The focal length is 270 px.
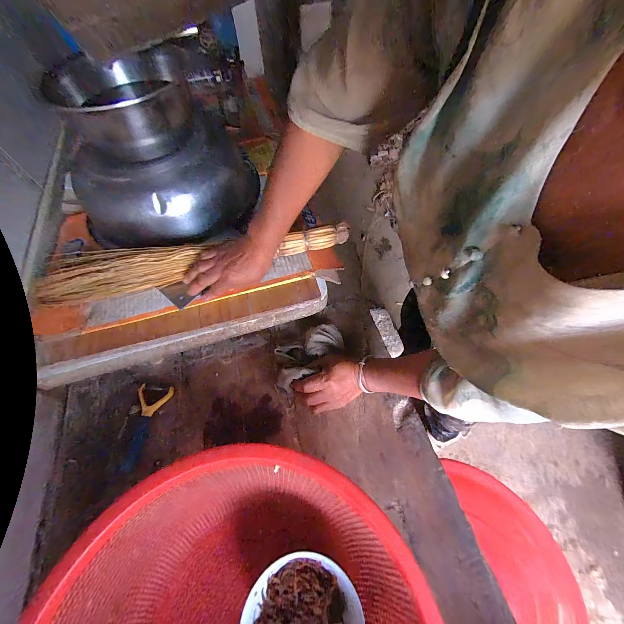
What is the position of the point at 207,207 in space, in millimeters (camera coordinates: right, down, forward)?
(-206, -205, 525)

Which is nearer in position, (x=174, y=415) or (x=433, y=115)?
(x=433, y=115)

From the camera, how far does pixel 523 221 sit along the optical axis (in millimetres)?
185

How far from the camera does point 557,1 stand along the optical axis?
0.415 feet

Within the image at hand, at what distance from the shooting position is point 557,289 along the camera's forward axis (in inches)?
6.15

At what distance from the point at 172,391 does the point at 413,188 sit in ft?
1.703

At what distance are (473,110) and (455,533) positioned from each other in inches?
20.57

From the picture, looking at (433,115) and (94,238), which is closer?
(433,115)

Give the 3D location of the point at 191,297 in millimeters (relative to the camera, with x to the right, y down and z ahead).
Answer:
(-220, -26, 487)

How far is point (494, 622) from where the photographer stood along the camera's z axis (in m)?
0.351

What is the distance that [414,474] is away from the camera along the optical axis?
0.434 meters

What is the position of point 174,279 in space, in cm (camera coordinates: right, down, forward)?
(-25.3, -5.9, 49.1)

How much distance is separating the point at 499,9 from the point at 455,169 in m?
0.087

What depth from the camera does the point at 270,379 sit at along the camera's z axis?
0.507m

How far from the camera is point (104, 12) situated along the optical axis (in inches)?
17.23

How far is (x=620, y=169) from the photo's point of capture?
141 mm

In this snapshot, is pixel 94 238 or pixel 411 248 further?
pixel 94 238

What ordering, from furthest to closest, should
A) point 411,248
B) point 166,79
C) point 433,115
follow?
point 166,79 > point 411,248 > point 433,115

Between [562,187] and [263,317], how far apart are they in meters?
0.423

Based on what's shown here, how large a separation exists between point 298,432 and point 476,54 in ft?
1.610

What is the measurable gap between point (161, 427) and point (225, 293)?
26.3 centimetres

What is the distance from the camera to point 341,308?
577mm

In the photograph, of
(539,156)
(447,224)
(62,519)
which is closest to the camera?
(539,156)
